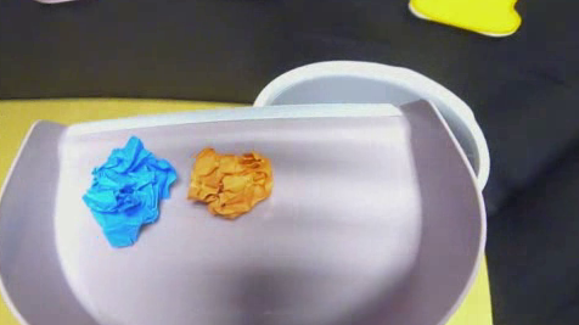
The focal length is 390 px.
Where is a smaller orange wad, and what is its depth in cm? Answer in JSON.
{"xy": [231, 181], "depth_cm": 18.0}
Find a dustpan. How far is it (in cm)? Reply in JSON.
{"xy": [235, 256], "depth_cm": 17.3}
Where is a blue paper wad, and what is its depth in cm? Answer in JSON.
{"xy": [129, 188], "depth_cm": 18.1}
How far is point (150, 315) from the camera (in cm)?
16.1
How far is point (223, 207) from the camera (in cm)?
18.0
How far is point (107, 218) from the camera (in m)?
0.178
